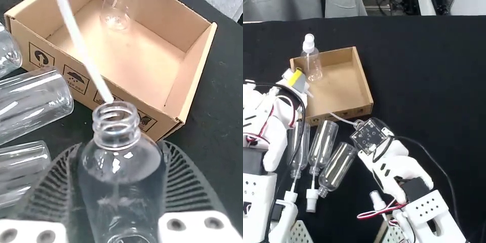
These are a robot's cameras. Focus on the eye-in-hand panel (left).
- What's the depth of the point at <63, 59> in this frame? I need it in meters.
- Approximately 0.190 m
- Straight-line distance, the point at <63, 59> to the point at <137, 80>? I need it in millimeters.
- Approximately 99 mm
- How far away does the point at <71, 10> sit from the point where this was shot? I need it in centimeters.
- Approximately 26.5 cm
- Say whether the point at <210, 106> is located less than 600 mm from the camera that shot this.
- Yes
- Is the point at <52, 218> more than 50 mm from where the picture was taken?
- Yes
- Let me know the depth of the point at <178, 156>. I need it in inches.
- Approximately 4.4 in
